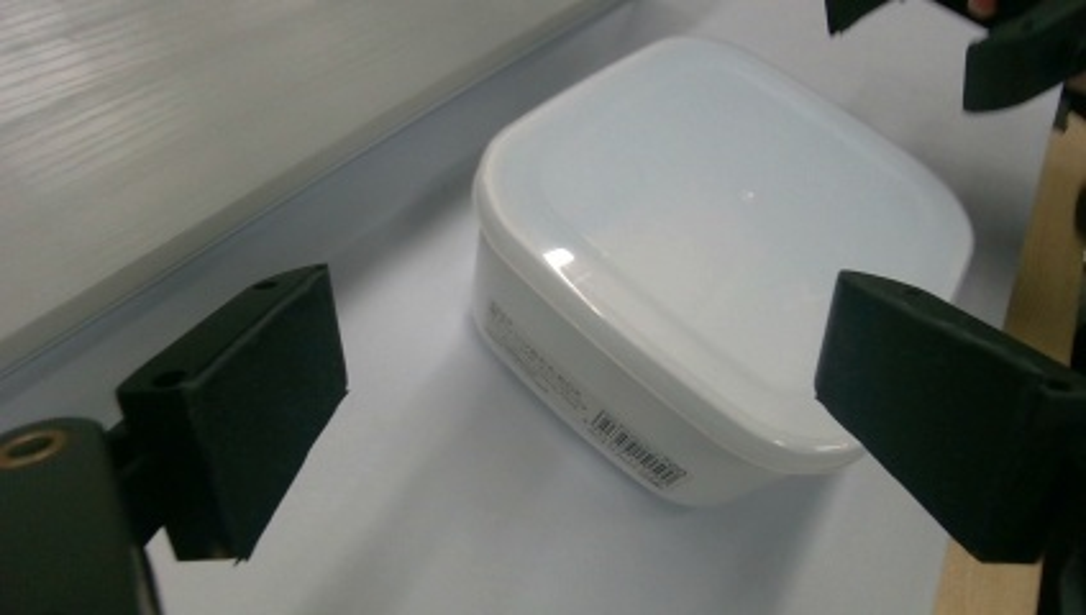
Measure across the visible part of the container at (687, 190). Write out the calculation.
Physical size ≈ 12.8 cm
Edges: (589, 440), (803, 90)
Apparent size = √((803 - 589)² + (440 - 90)²) = 410 px
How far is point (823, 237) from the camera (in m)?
0.145
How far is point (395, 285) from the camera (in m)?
0.186
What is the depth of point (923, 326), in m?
0.073
